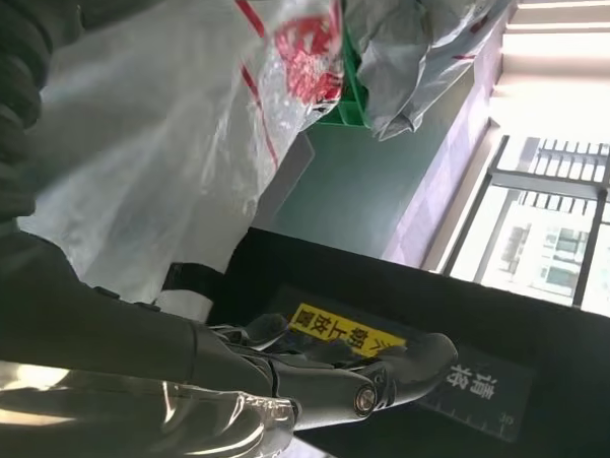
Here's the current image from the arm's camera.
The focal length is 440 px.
<question>Is the spot at pixel (x=393, y=448) nearer the camera than the spot at pixel (x=366, y=279) is? Yes or no?</question>
<answer>yes</answer>
<question>How far is the spot at pixel (x=354, y=152) from me, looking through this camera, in centimeters? Round it.</question>
<answer>63 centimetres</answer>
<question>I want the one farther from the camera, the spot at pixel (x=347, y=66) or the spot at pixel (x=522, y=445).</question>
<answer>the spot at pixel (x=347, y=66)</answer>
<question>Quick one: depth of the spot at pixel (x=554, y=453), in centimeters? Round it.</question>
<answer>23 centimetres</answer>
<question>the depth at the spot at pixel (x=303, y=287), in centimeters? Round it.</question>
<answer>36 centimetres</answer>
<question>What is the Euclidean distance between the spot at pixel (x=303, y=287) and the spot at pixel (x=366, y=279), in centimeters? Round it.</question>
<answer>5 centimetres</answer>
